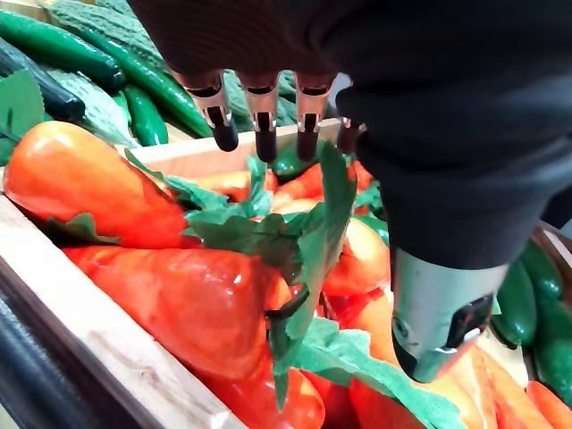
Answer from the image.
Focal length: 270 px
Looking through the camera, pixel (89, 378) is about 0.092 metres away.
Pixel (374, 50) and pixel (96, 364) differ in depth, and the closer of them is pixel (374, 50).
The estimated depth of pixel (68, 297) from the camera is 0.102 metres.
The z-distance from the camera to pixel (39, 163) is 0.116 metres.
